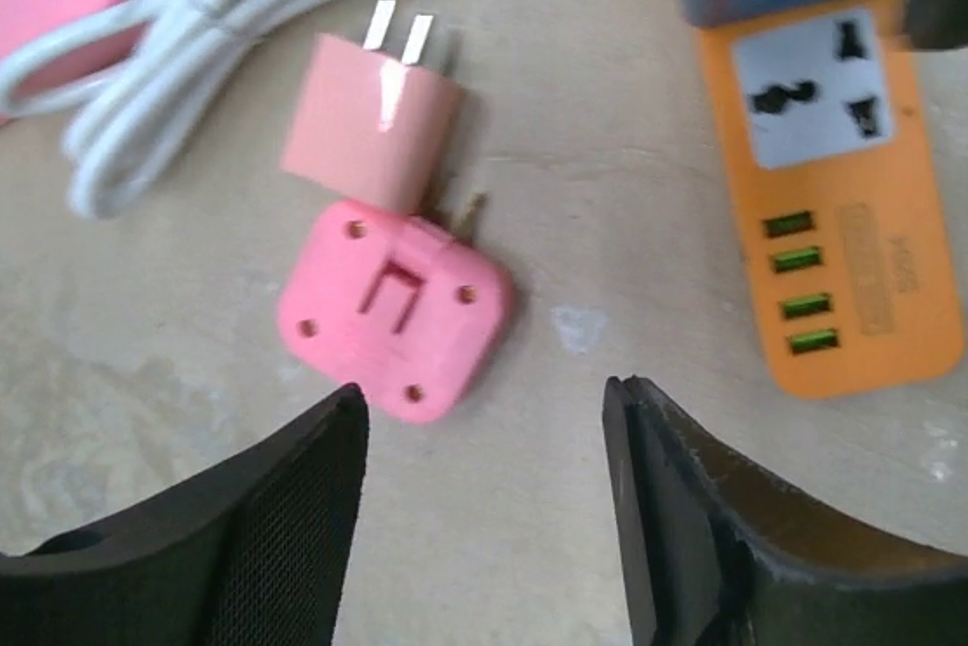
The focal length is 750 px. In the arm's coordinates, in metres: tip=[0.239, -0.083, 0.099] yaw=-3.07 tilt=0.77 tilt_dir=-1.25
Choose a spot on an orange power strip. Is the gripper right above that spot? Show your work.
Orange power strip: pixel (810, 68)
Spot straight below the gripper: (576, 319)
Offset right in the image ≈ 0.063 m
Offset up in the image ≈ 0.071 m
Image right, in the arm's axes = (cos(yaw), sin(yaw)) = (cos(-3.07), sin(-3.07)) = (-0.997, -0.072)
Image up, in the arm's axes = (-sin(yaw), cos(yaw)) = (0.072, -0.997)
Move = offset right × image right + offset up × image up = 0.063 × (-0.997, -0.072) + 0.071 × (0.072, -0.997) = (-0.058, -0.075) m
Goal = tip + move = (0.239, -0.083) + (-0.058, -0.075) = (0.181, -0.158) m
Length of the move = √((-0.058)² + (-0.075)²) = 0.095 m
Lined up (within 0.02 m)? 0.095 ≥ 0.02, so no
